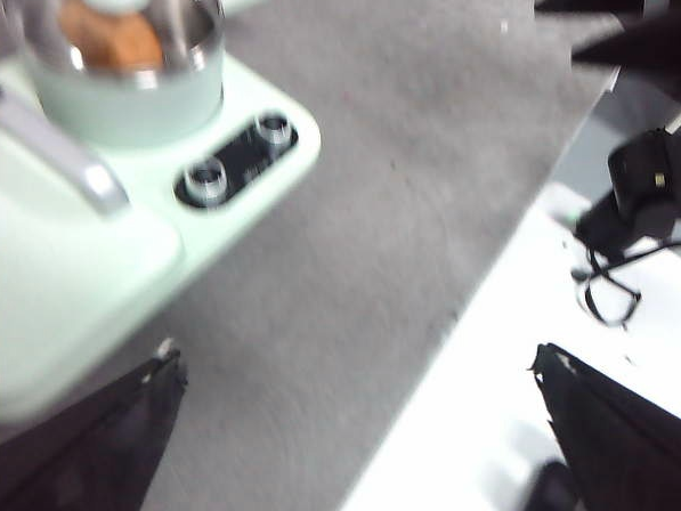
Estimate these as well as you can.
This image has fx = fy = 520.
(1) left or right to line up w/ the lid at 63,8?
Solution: Left
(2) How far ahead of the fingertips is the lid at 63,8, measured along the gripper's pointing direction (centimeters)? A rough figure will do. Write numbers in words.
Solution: Thirty-two centimetres
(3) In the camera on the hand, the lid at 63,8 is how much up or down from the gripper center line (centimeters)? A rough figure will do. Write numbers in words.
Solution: Ten centimetres up
